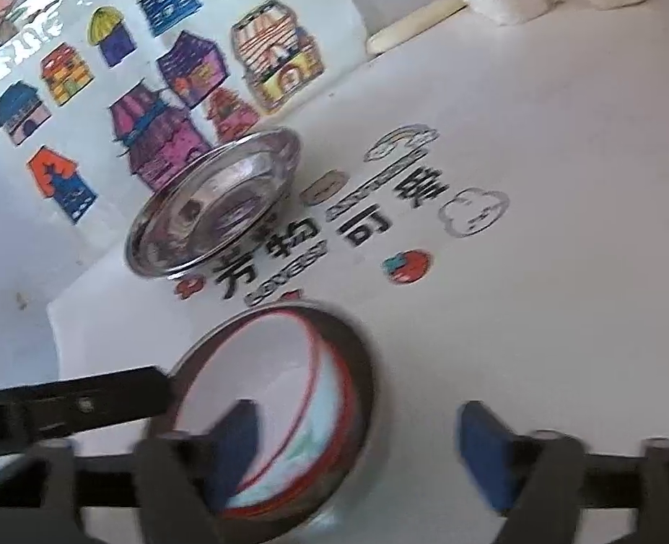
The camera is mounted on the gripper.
[request] Range to pixel (513, 319)?
(A) 115.7 cm
(B) 54.7 cm
(C) 12.2 cm
(D) 25.8 cm
[reply] (D)
[request] How much farther into the scene does pixel (445, 248) lie than pixel (359, 443)?
(A) 7.2 cm
(B) 12.4 cm
(C) 4.1 cm
[reply] (B)
[request] Which is nearer in depth, pixel (471, 105) or pixel (182, 79)?
(A) pixel (182, 79)
(B) pixel (471, 105)
[reply] (B)
[request] Is the separation between pixel (407, 58) and the camera under 30 cm?
(A) No
(B) Yes
[reply] (A)
[request] Depth reading at pixel (237, 45)?
(A) 69.2 cm
(B) 48.4 cm
[reply] (B)
